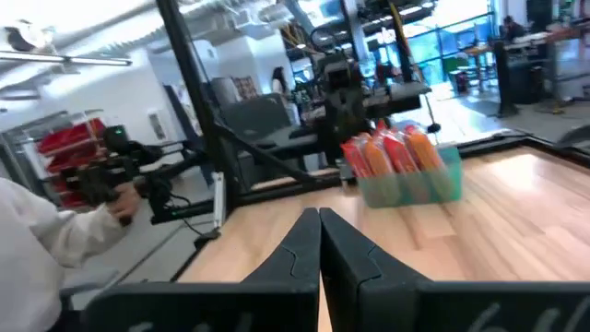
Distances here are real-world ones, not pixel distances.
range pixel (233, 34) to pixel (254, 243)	4.55 m
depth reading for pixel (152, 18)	4.06 m
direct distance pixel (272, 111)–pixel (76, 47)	3.50 m
